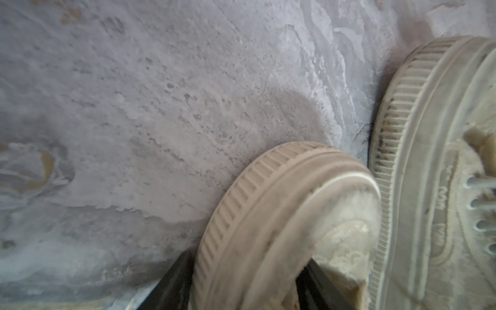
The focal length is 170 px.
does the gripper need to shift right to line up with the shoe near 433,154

Yes.

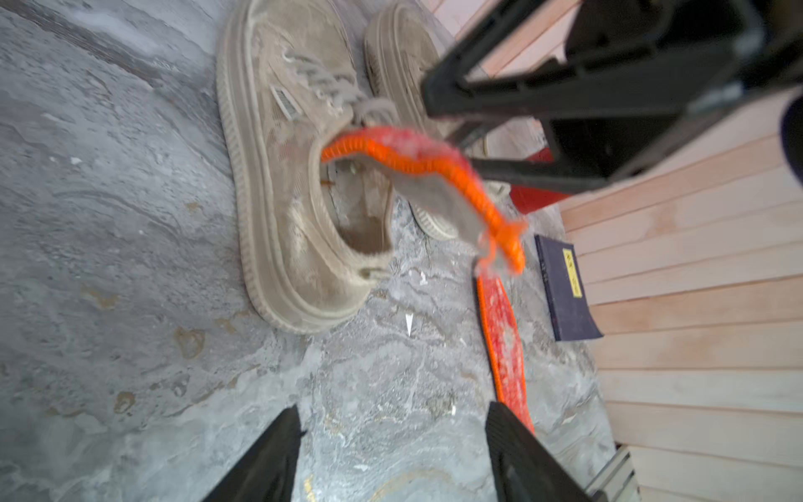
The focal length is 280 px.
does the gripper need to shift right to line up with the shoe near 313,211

No.

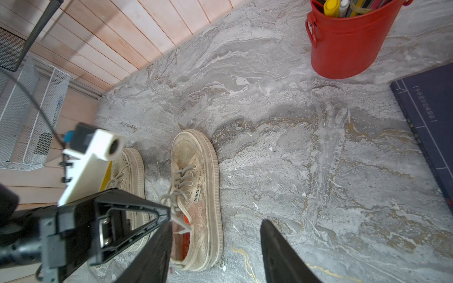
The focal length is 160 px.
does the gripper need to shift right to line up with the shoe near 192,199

No.

